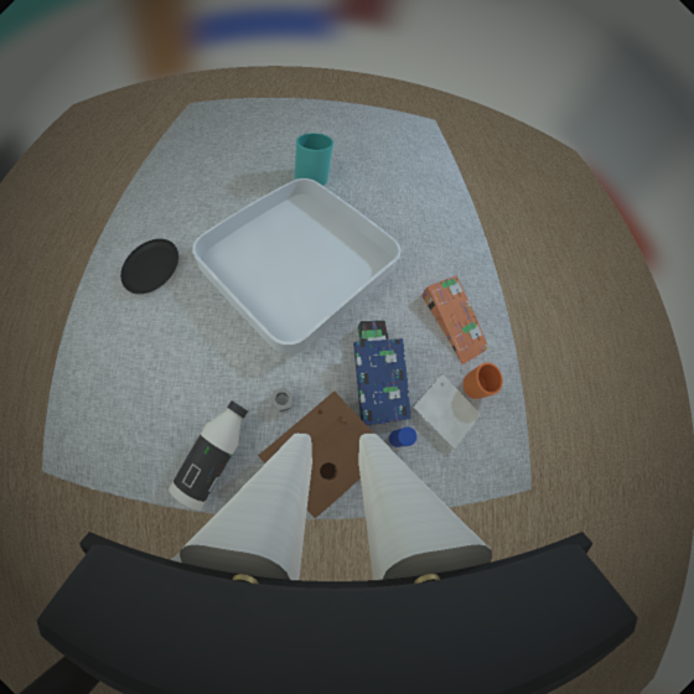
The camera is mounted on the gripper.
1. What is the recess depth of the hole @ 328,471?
Roughly 2.5 centimeters
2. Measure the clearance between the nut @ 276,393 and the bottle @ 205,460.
Roughly 3.6 centimeters
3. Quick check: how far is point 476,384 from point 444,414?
Roughly 7.3 centimeters
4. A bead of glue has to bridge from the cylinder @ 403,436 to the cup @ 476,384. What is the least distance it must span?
Roughly 13.8 centimeters
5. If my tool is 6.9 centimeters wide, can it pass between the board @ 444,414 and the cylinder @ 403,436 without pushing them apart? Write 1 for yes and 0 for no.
0
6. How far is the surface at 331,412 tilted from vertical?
Roughly 89°
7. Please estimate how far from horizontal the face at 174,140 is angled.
Roughly 0°
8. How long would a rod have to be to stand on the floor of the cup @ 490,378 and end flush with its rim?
Roughly 4.7 centimeters
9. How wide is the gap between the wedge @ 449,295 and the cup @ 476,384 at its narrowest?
Roughly 1.9 centimeters
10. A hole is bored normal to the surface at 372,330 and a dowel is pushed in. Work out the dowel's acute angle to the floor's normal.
Roughly 0°
